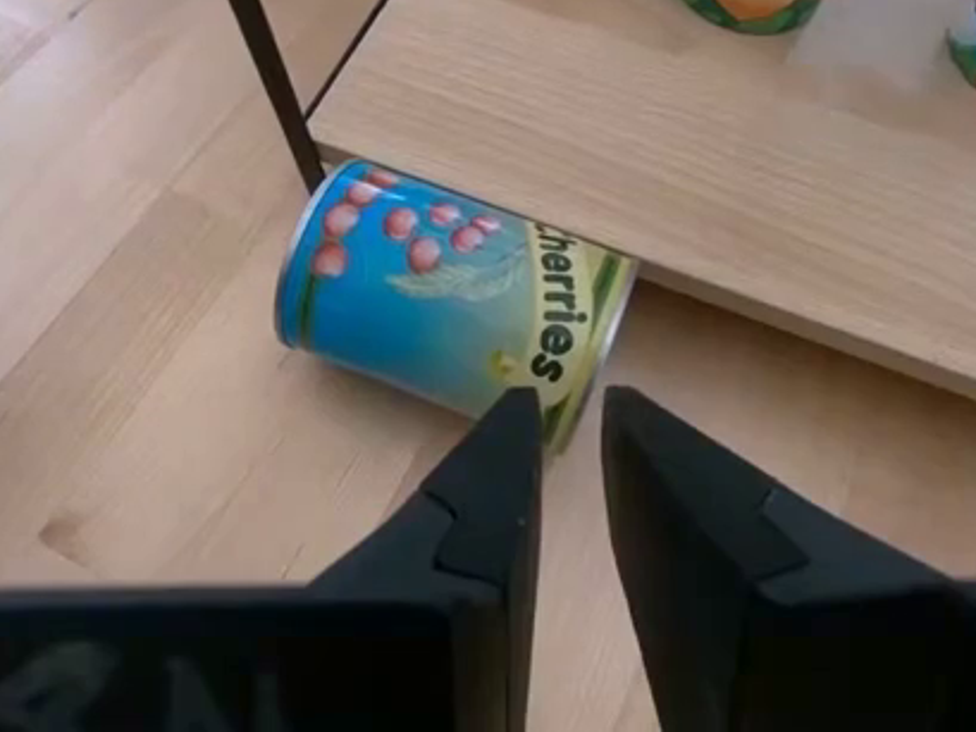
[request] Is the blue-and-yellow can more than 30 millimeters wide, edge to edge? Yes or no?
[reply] yes
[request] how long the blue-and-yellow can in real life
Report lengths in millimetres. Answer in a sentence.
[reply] Tip to tip, the blue-and-yellow can measures about 97 millimeters.
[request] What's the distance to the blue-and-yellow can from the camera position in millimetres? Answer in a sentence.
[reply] Measured from the camera, the blue-and-yellow can is 225 millimeters away.
